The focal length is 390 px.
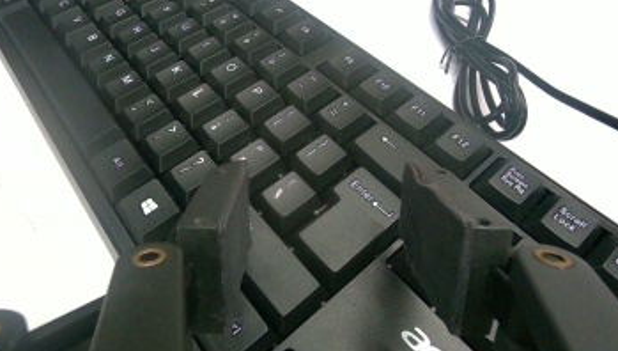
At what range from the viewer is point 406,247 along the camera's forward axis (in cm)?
11.3

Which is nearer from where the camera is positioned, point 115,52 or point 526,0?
point 115,52

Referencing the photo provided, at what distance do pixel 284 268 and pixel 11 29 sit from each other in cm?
18.5

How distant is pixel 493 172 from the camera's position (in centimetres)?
13.3

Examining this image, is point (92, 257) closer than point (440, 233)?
No

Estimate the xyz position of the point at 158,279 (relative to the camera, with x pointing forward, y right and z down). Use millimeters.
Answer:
(62, -25, 17)

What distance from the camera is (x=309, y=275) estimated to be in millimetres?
114

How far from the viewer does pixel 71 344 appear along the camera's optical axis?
0.059 metres

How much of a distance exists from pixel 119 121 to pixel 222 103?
0.043m

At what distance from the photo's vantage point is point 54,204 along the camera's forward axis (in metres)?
0.147

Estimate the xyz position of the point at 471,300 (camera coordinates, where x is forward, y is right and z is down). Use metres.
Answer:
(0.072, 0.030, 0.023)

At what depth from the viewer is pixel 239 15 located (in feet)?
0.593

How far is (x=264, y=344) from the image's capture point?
106mm

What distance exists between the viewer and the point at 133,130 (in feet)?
0.477

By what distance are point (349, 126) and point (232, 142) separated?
4.3cm

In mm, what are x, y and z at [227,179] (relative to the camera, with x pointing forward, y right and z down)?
(89, -19, 1)

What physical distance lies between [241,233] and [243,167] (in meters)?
0.017

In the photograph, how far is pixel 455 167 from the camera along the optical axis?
13.6cm

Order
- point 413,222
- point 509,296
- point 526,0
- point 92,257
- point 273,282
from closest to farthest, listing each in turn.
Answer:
point 509,296 < point 413,222 < point 273,282 < point 92,257 < point 526,0

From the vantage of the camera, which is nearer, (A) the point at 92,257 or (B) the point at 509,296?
(B) the point at 509,296

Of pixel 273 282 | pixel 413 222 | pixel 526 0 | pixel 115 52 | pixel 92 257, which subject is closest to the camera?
pixel 413 222

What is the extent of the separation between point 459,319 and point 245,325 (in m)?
0.058

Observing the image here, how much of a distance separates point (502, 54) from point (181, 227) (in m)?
0.164
